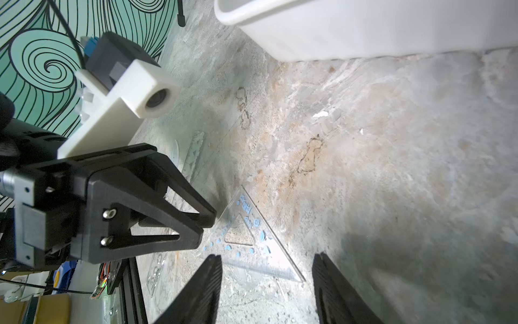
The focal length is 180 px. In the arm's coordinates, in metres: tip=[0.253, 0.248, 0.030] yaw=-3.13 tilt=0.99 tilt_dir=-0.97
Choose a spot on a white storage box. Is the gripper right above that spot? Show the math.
White storage box: at (299, 29)
Going straight down, the gripper lands at: (294, 255)
Offset right in the image ~ 0.030 m
Offset up in the image ~ 0.123 m
Image right, in the arm's axes = (cos(yaw), sin(yaw)) = (cos(-3.13), sin(-3.13)) = (-1.000, -0.012)
Image up, in the arm's axes = (-sin(yaw), cos(yaw)) = (0.012, -1.000)
Move = offset right * image right + offset up * image up = 0.030 * (-1.000, -0.012) + 0.123 * (0.012, -1.000) = (-0.029, -0.123) m
Target = tip + move = (0.253, 0.248) + (-0.029, -0.123) = (0.224, 0.125) m
Length of the move = sqrt((-0.029)**2 + (-0.123)**2) = 0.126 m
Lined up (within 0.02 m)? 0.126 >= 0.02, so no
